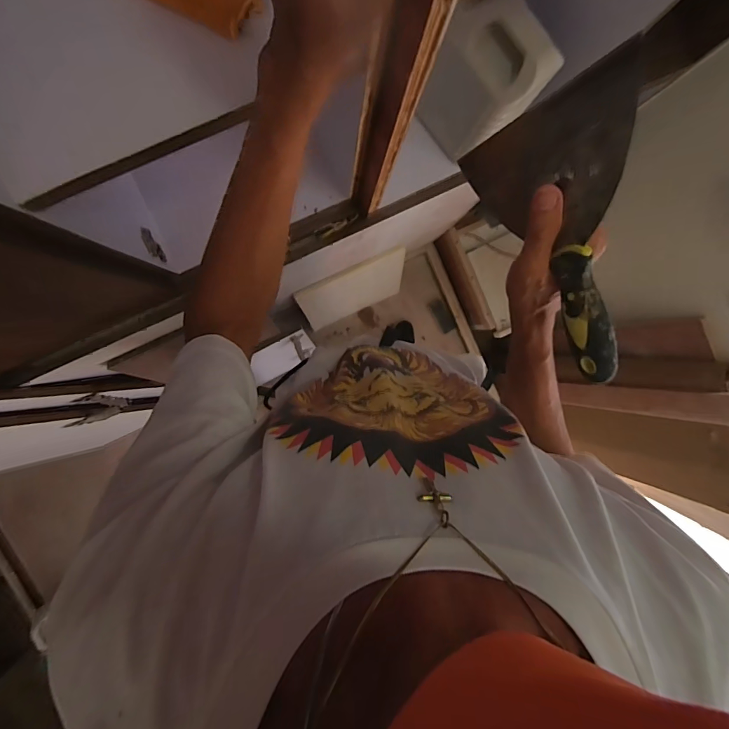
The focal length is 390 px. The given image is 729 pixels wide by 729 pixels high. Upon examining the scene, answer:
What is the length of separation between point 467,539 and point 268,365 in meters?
0.939

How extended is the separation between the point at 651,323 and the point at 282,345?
1017mm

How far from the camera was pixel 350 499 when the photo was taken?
216 mm

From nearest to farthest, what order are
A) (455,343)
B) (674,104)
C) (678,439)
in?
(674,104)
(678,439)
(455,343)

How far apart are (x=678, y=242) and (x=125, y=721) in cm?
123.2

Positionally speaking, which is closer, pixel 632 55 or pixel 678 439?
pixel 632 55

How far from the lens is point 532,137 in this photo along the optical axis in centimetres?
27.9

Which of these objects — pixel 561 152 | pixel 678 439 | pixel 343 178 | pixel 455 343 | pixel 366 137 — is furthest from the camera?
pixel 455 343

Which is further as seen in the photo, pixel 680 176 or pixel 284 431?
pixel 680 176

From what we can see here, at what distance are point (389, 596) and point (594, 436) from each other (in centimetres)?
136.4

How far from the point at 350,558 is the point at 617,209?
118.8 cm

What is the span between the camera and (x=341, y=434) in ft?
0.901

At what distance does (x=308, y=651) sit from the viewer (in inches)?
6.29

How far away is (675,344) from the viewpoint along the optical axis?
1030 millimetres

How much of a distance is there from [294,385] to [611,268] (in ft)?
3.444

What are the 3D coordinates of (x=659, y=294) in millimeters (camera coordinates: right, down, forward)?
(771, -182, 1025)

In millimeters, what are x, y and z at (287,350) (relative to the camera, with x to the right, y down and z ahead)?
(-216, -38, 1105)

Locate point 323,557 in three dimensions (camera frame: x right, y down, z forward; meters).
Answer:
(-0.019, 0.090, 0.182)

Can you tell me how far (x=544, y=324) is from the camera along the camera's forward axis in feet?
1.160

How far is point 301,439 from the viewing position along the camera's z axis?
0.896 feet

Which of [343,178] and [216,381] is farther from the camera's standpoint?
[343,178]

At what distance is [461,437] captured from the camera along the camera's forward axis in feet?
0.946

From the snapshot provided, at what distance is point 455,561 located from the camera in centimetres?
18.6
